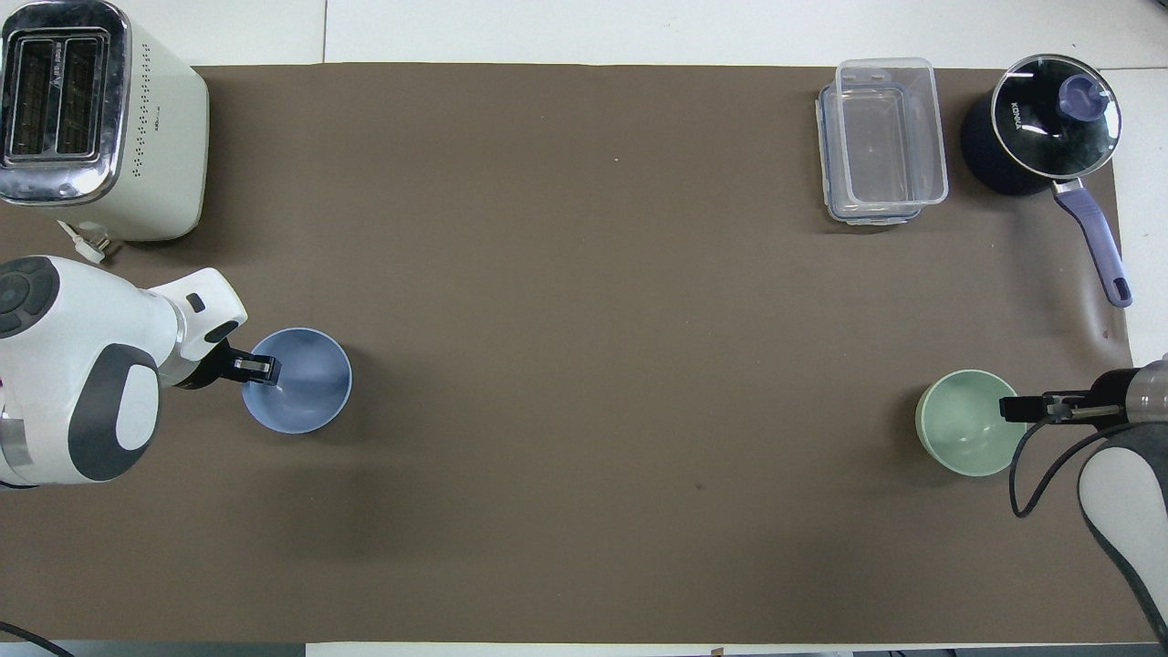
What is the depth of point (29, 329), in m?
0.45
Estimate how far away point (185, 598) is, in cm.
81.3
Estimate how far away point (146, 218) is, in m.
0.78
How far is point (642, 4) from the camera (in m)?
0.91
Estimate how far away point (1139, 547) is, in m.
0.44
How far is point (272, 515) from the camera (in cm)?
82.1
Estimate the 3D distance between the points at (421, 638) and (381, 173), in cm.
63.1
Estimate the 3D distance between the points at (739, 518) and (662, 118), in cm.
56.3
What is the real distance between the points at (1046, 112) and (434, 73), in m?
0.86
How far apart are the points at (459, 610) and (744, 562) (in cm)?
37.8
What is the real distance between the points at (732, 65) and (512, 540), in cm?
73.3
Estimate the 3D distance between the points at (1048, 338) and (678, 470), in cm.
53.5
